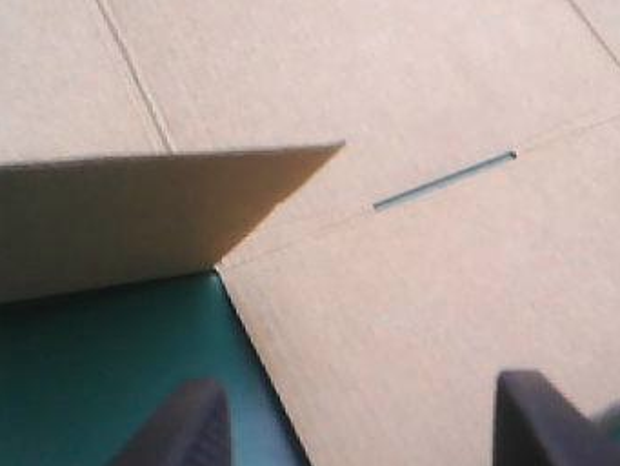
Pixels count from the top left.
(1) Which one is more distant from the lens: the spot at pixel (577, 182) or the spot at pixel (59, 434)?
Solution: the spot at pixel (577, 182)
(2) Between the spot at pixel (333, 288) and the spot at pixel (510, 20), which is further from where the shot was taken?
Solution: the spot at pixel (510, 20)
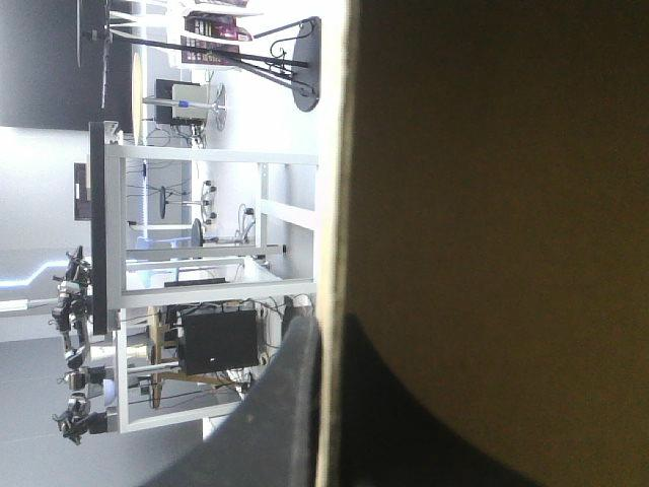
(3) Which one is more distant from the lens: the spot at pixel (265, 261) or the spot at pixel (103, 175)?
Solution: the spot at pixel (265, 261)
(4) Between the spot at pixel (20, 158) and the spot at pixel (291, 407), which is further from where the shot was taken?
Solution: the spot at pixel (20, 158)
